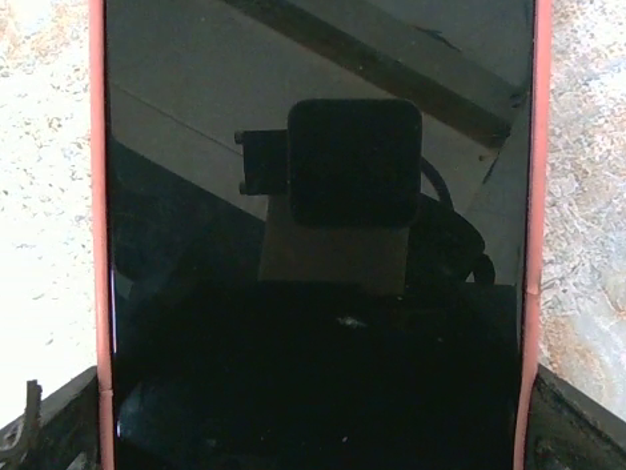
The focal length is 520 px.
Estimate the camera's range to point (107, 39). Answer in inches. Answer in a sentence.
The estimated depth of point (107, 39) from the camera is 3.3 inches.
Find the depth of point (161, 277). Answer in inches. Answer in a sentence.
The distance between the lens and point (161, 277) is 3.4 inches.
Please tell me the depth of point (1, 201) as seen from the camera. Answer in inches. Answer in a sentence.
By my estimate, point (1, 201) is 4.0 inches from the camera.
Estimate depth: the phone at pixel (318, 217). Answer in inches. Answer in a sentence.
Seen from the camera, the phone at pixel (318, 217) lies at a depth of 3.3 inches.
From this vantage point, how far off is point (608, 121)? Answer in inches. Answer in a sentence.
The distance between the lens and point (608, 121) is 3.7 inches.
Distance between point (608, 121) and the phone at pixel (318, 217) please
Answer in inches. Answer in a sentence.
From point (608, 121) to the phone at pixel (318, 217) it is 2.2 inches.
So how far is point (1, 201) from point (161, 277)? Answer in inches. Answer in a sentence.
As the crow flies, point (1, 201) to point (161, 277) is 1.6 inches.
